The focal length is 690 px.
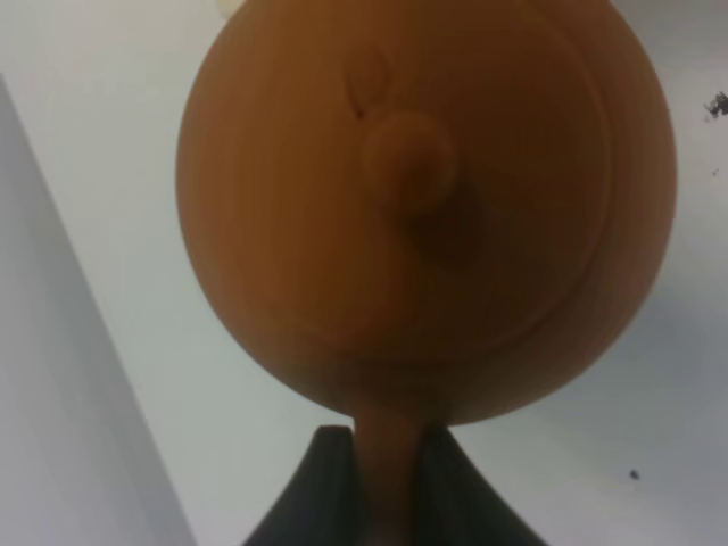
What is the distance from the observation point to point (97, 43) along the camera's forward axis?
31.7 cm

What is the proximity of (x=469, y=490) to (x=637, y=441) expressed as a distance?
0.490ft

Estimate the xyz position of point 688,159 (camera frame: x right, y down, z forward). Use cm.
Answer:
(8.4, -3.1, 18.4)

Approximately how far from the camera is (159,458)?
0.411 m

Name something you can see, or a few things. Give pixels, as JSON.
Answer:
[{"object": "brown teapot", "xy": [421, 205]}]

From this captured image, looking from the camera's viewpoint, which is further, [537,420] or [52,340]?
[52,340]

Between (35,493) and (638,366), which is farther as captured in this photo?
(35,493)

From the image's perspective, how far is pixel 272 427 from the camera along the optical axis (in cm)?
34.3

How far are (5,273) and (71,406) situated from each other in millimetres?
84

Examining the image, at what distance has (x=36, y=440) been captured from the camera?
15.03 inches

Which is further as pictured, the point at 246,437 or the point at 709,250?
the point at 246,437

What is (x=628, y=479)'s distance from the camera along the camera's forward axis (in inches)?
9.09

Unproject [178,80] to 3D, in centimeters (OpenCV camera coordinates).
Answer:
(-8.1, -8.3, 29.3)

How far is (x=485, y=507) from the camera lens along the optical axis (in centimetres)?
9.1

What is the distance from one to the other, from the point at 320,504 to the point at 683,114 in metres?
0.145

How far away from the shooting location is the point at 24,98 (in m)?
0.366

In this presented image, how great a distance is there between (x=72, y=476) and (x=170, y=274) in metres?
0.137

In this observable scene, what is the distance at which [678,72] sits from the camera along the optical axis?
7.02 inches
